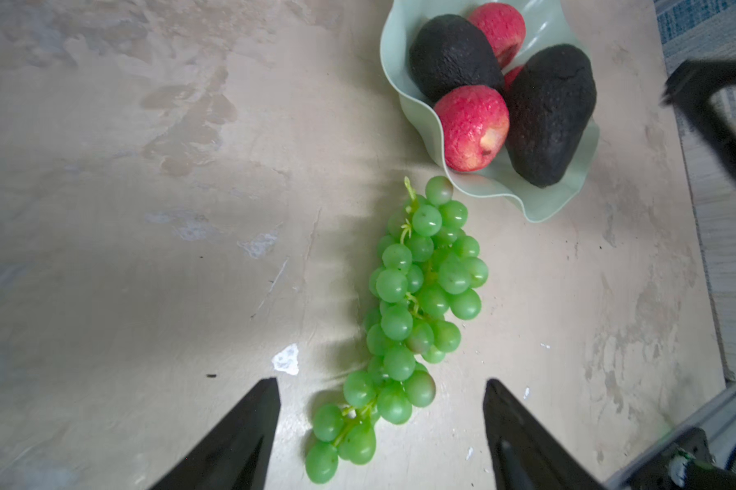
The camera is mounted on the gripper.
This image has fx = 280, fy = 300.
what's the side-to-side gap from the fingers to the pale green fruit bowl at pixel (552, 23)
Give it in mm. Right by 166 mm
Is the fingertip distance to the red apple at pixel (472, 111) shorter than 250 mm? Yes
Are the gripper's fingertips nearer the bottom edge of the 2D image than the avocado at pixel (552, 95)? Yes
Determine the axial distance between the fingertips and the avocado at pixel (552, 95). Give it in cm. About 14.3 cm
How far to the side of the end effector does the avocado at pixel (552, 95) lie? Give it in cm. Right by 11.9 cm
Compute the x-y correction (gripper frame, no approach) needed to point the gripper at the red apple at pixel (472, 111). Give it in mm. Right by 65 mm and up by 76 mm
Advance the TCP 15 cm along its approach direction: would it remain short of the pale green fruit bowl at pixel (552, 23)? Yes
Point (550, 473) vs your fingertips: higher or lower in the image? Lower
